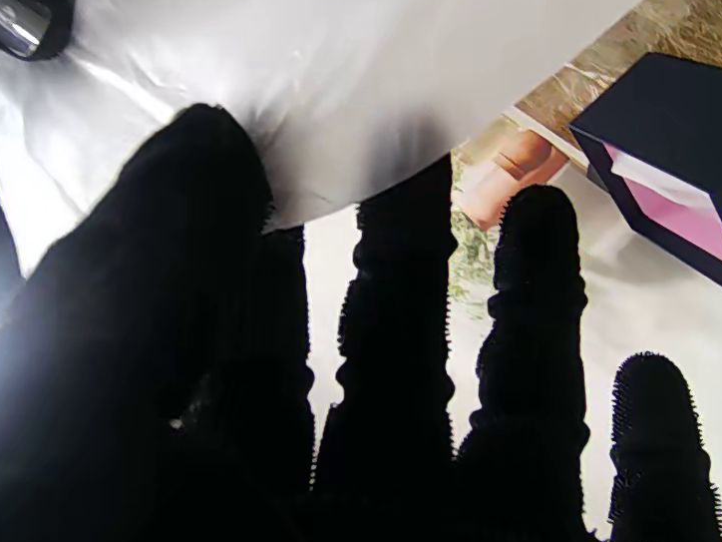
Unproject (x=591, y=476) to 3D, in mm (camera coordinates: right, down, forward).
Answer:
(252, 223, 609)

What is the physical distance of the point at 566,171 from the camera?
75.1cm

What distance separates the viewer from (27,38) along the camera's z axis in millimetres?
128

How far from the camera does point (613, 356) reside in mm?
642

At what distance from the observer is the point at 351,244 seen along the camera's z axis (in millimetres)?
921

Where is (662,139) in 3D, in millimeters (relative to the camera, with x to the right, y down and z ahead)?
(176, -77, 317)

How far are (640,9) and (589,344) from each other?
41.8 cm

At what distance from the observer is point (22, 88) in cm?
13.8

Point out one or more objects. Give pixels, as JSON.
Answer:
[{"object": "glove", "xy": [325, 47]}]

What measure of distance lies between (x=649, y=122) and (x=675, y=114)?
1.4 centimetres

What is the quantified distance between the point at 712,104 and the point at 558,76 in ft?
0.822

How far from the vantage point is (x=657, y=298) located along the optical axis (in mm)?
635

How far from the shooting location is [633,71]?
1.202ft

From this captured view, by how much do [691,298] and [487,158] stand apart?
0.348 m

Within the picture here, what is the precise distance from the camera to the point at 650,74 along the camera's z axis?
35.4 cm
